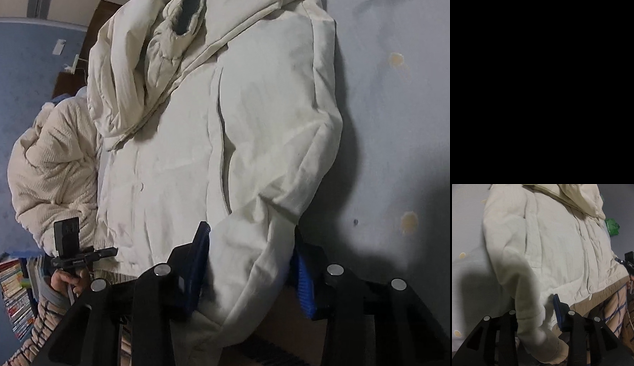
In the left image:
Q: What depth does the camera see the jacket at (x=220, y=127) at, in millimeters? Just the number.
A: 154
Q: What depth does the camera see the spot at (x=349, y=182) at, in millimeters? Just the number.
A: 113
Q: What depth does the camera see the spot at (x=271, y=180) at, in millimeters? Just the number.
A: 114
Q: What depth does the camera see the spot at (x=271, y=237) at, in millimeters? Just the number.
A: 87
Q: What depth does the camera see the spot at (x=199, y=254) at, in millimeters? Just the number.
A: 93
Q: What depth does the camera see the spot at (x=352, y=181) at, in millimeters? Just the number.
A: 112
